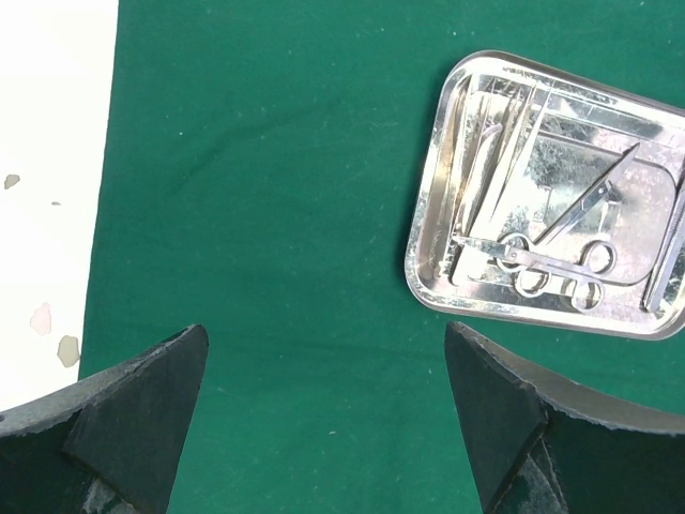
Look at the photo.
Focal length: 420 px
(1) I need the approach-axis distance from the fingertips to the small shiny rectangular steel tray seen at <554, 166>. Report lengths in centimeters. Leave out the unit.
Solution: 15.5
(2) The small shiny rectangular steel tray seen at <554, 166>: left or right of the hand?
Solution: right
